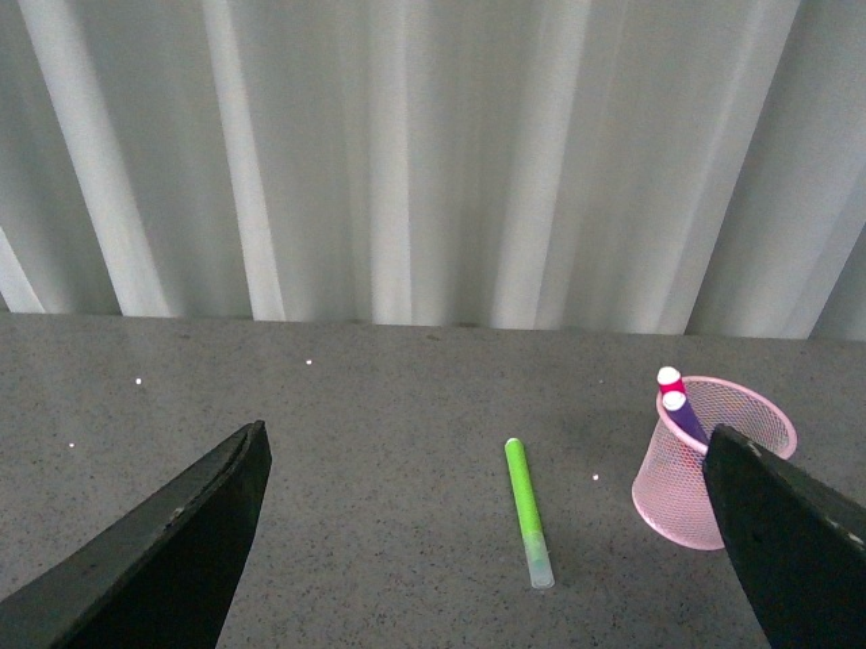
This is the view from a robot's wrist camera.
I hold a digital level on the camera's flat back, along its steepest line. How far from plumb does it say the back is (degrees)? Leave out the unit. 31
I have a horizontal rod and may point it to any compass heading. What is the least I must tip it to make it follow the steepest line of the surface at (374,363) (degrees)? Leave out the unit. 0
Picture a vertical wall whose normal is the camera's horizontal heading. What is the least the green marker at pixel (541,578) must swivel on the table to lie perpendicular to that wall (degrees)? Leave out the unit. 4
